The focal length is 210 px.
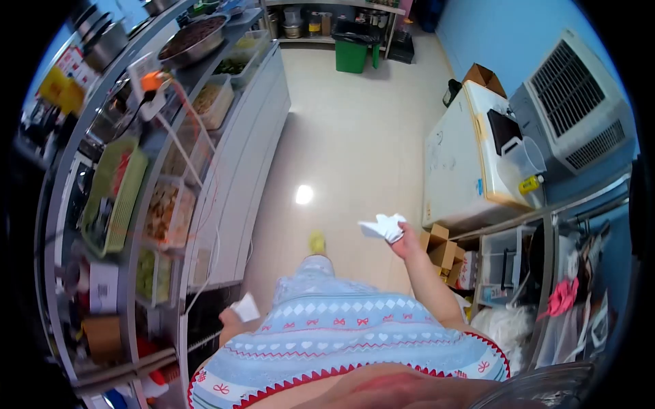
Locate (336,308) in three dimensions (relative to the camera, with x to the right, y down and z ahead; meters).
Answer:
(0.015, 0.155, 0.293)

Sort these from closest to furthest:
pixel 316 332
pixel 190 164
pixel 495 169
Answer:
pixel 316 332 → pixel 190 164 → pixel 495 169

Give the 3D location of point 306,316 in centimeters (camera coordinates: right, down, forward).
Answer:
(-2.8, 16.1, 27.5)

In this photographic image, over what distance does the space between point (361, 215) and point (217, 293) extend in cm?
119.4

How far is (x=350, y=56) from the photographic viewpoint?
163.4 cm

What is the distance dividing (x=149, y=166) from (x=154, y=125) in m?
0.139

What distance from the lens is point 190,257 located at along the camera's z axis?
696 mm

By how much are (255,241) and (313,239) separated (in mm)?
401

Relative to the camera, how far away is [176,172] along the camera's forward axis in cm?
69.6

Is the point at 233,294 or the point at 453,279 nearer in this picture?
the point at 453,279

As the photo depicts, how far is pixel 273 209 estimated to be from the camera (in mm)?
1523

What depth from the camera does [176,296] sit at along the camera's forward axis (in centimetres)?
61.3

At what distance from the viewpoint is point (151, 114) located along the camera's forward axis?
0.386 m

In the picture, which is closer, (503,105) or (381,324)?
(381,324)

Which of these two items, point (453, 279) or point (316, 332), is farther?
point (453, 279)

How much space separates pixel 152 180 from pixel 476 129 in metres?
1.414

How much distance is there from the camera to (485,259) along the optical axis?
0.789 meters

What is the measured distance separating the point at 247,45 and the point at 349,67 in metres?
1.273

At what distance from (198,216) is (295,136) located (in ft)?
3.999

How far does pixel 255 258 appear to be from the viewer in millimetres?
1349

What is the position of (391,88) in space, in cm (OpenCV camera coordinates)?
(66.4, -120.4, 182.1)

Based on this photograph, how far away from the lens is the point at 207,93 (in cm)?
72.4

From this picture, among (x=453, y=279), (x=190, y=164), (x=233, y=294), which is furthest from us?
(x=233, y=294)
